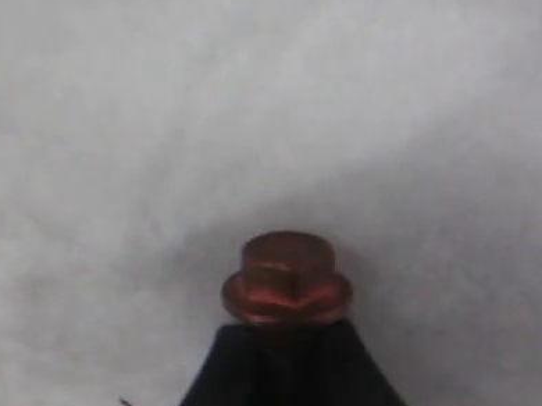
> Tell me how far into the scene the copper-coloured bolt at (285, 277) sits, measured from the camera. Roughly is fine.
101 millimetres
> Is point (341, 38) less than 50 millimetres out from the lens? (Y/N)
N
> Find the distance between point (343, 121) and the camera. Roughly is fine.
104 millimetres
